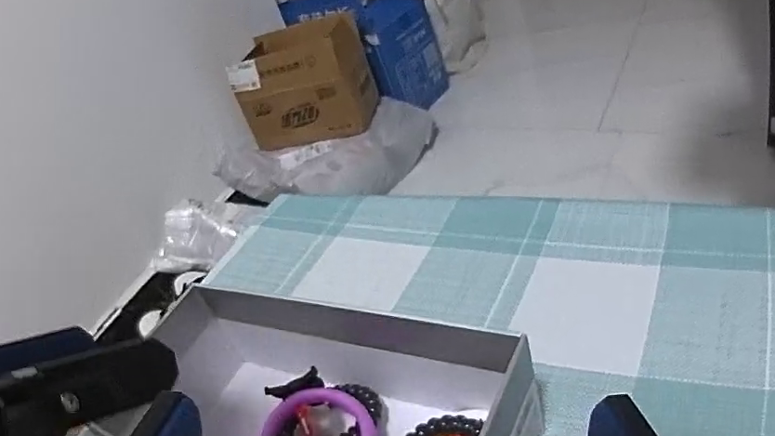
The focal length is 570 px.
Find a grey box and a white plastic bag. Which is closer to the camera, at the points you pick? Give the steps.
Grey box: at (235, 346), depth ≈ 31.3 cm
White plastic bag: at (364, 165), depth ≈ 115.1 cm
Compare the depths: 31.3 < 115.1
Closer to the camera: grey box
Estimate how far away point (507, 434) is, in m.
0.190
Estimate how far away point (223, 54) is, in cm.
122.7
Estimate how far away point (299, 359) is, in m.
0.287
